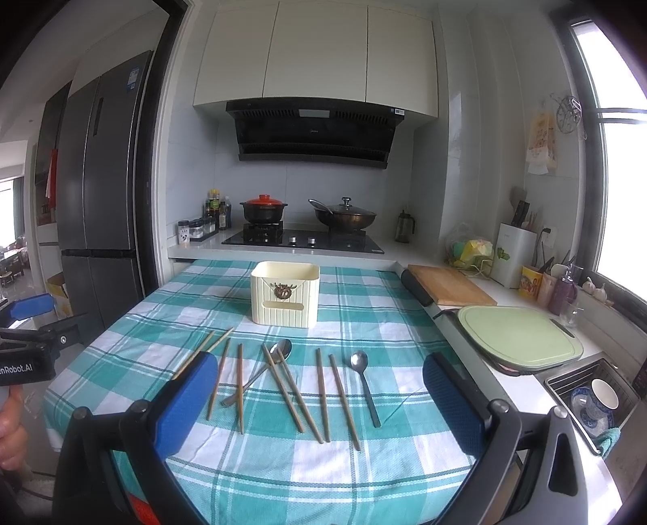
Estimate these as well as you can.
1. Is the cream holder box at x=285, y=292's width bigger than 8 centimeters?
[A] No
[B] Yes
[B]
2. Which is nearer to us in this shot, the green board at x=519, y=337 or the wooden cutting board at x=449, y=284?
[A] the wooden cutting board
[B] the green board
[B]
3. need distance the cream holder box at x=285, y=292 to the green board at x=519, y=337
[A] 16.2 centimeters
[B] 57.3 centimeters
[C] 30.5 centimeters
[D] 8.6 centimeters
[B]
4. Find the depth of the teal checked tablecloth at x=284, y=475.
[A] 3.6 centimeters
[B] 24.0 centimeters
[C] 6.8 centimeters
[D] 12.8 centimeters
[B]
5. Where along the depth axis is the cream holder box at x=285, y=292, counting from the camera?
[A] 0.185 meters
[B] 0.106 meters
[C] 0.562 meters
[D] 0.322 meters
[C]
